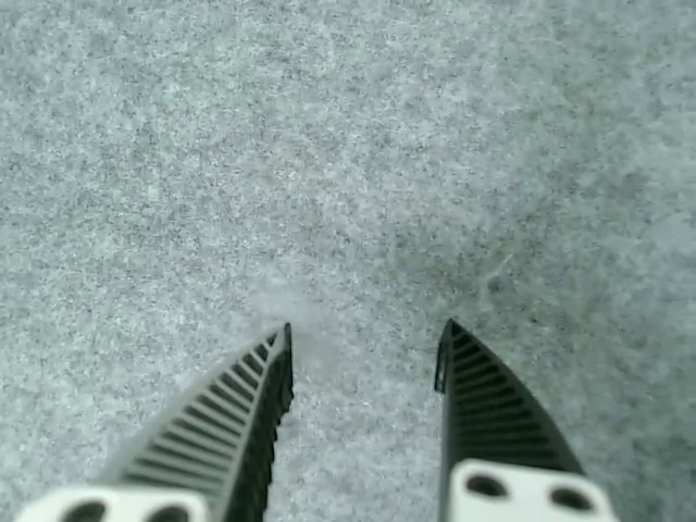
The distance from the camera to the spot at pixel (70, 235) is 20.0 centimeters.
From the lens, the spot at pixel (359, 322) is about 18.9 centimeters away.
The spot at pixel (558, 157) is at a depth of 18.9 centimeters.
The estimated distance from the spot at pixel (359, 322) to the spot at pixel (70, 235) is 12.1 centimeters.
For the spot at pixel (92, 51) versus the spot at pixel (508, 501), closer to the camera is the spot at pixel (508, 501).
The distance from the camera to the spot at pixel (319, 332) is 19.0 centimeters.
